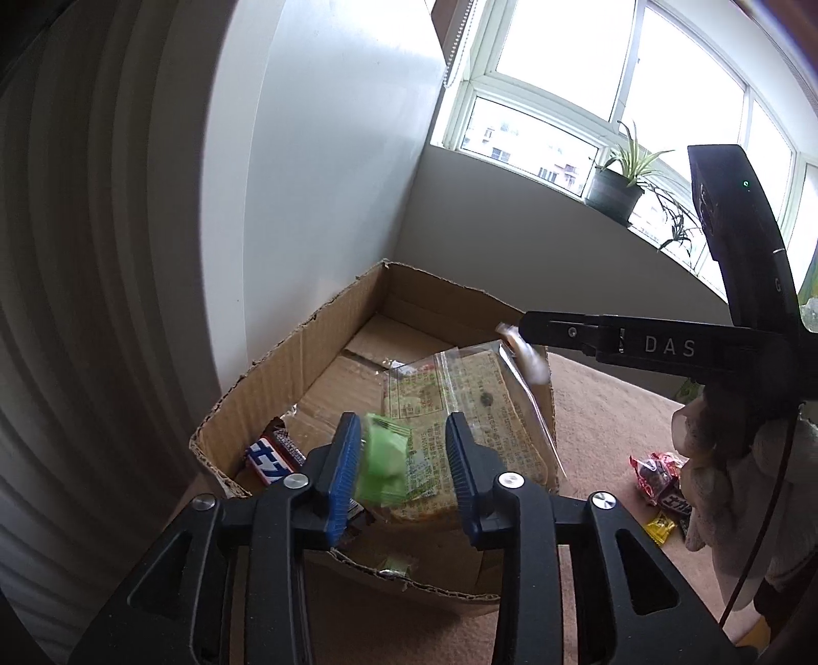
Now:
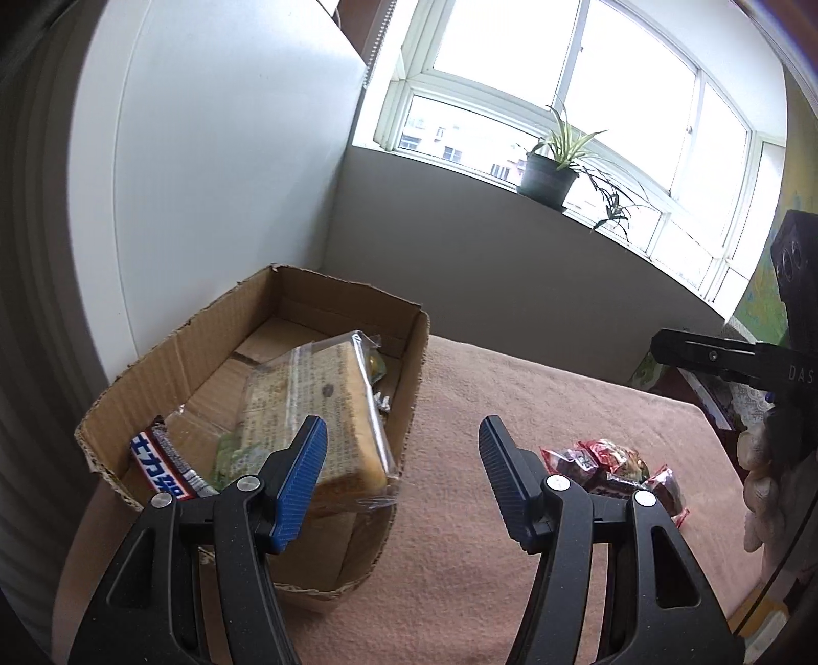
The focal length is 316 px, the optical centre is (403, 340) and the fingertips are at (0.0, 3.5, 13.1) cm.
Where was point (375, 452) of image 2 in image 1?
[552, 461]
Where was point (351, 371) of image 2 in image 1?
[507, 380]
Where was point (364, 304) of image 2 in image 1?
[471, 308]
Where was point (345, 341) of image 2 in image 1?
[492, 349]
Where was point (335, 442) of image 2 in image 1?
[512, 451]
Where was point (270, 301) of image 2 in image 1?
[377, 297]
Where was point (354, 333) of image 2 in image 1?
[499, 342]
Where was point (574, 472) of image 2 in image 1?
[655, 480]
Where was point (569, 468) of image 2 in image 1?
[650, 476]
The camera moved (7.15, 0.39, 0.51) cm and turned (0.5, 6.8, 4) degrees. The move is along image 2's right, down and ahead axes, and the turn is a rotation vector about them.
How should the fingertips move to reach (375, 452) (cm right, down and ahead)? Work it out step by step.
Same point in image 1: (552, 461)
Lens distortion: too large to triangulate
Estimated depth ≈ 13.6 cm
Right of the camera ≈ -1.3 cm
Down from the camera ≈ 5.1 cm
Offset = (right, down, depth) − fingertips = (-1.3, 5.1, 13.6) − (0.0, 3.5, 13.1) = (-1.3, 1.6, 0.5) cm
Between the fingers? maybe
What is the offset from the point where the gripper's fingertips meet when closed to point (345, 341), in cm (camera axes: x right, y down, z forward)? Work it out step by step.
Same point in image 1: (492, 349)
Lens distortion: small
Corrected for the turn = (492, 349) rotated by (-0.5, -6.8, -4) degrees = (453, 347)
Disparity in x = 453 − 345 = 108 px
Pixels from centre = 453 − 403 = 50 px
Depth = (focal length × move right − pixels from centre × move ahead) / disparity = (316 × 7.15 − 50 × 0.51) / 108 = (2259.4 − 25.5) / 108 = 2233.9 / 108 = 20.7 cm
Right of the camera = (x − centre x) × depth / focal length = (345 − 403) × 20.7 / 316 = -3.8 cm
Down from the camera = (y − centre y) × depth / focal length = (341 − 340) × 20.7 / 316 = 0.1 cm
Offset = (right, down, depth) − fingertips = (-3.8, 0.1, 20.7) − (0.0, 3.5, 13.1) = (-3.8, -3.4, 7.6) cm
Between the fingers? no
